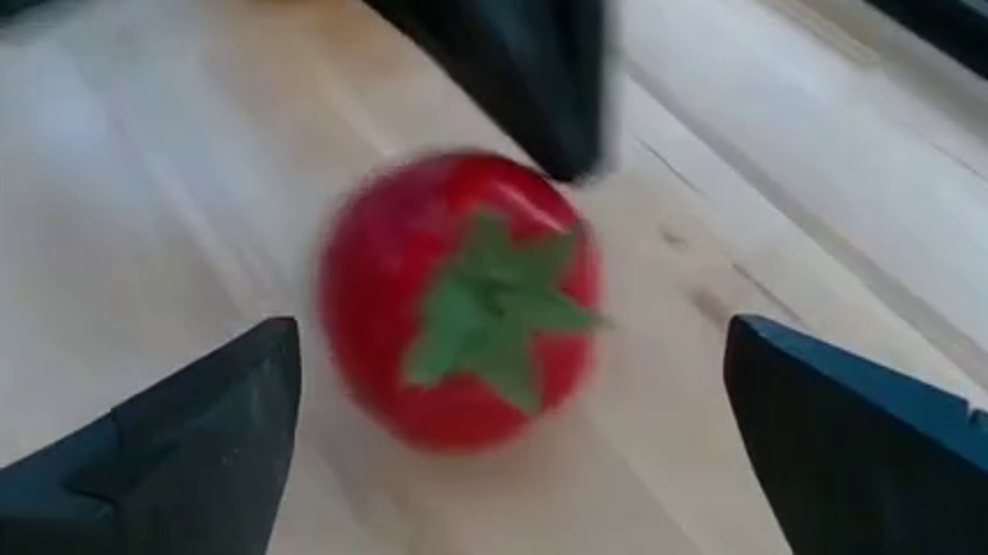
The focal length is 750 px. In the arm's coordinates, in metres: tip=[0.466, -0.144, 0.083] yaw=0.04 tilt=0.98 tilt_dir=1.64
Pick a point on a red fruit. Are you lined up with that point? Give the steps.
Red fruit: at (459, 268)
Going straight down, the gripper lands at: (520, 510)
Gap right in the picture ~ -0.011 m
Gap up in the picture ~ 0.029 m
Picture right, in the arm's axes = (cos(yaw), sin(yaw)) = (cos(0.04), sin(0.04)) = (0.999, 0.040)
Picture up, in the arm's axes = (-sin(yaw), cos(yaw)) = (-0.040, 0.999)
Move = gap right * picture right + gap up * picture up = -0.011 * (0.999, 0.040) + 0.029 * (-0.040, 0.999) = (-0.012, 0.029) m
New position = tip + move = (0.466, -0.144) + (-0.012, 0.029) = (0.454, -0.115) m
Length of the move = sqrt((-0.012)**2 + 0.029**2) = 0.031 m
Lined up (within 0.02 m)? 0.031 >= 0.02, so no
